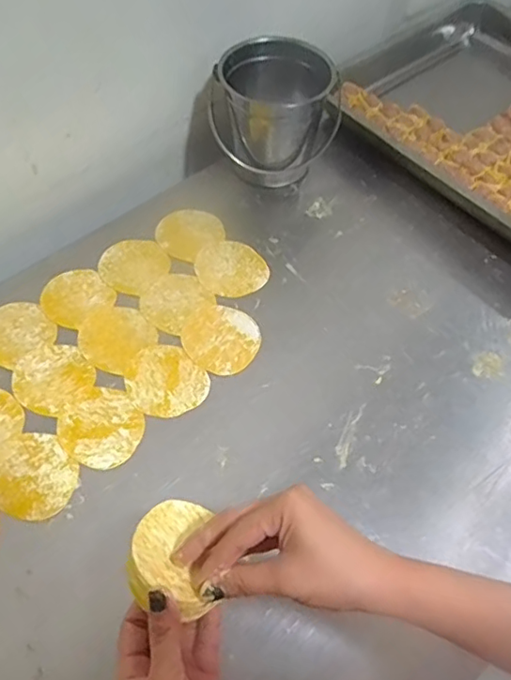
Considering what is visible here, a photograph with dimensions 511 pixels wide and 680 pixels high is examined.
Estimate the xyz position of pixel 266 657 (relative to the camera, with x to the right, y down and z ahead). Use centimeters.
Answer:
(0.9, 25.8, 45.9)

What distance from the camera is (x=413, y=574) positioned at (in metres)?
0.330

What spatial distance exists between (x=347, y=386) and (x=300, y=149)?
307mm

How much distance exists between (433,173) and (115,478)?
0.516 metres

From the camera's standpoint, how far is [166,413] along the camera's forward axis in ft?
1.875

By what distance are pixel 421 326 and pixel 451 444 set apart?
13.6 cm

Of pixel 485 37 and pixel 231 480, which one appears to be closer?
pixel 231 480

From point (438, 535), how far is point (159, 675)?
28.6cm

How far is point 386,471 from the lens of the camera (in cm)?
54.6

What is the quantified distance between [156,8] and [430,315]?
0.493 m

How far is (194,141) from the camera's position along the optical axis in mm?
769

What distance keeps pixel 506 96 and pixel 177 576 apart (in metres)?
0.934

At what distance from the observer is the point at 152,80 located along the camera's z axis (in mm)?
724

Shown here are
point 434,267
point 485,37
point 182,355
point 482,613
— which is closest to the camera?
point 482,613

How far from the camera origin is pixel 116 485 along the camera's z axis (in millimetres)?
531

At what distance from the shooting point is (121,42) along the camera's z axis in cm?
68.7

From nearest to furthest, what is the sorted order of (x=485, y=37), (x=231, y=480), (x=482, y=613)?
(x=482, y=613) → (x=231, y=480) → (x=485, y=37)

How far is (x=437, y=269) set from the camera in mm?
679

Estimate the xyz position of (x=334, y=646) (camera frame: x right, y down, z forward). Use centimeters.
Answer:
(6.5, 25.1, 46.6)

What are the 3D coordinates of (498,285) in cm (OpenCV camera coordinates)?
(28.4, -6.4, 67.6)

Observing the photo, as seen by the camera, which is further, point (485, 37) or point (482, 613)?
point (485, 37)

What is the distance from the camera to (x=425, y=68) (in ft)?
3.417

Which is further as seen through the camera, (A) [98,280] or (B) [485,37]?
(B) [485,37]
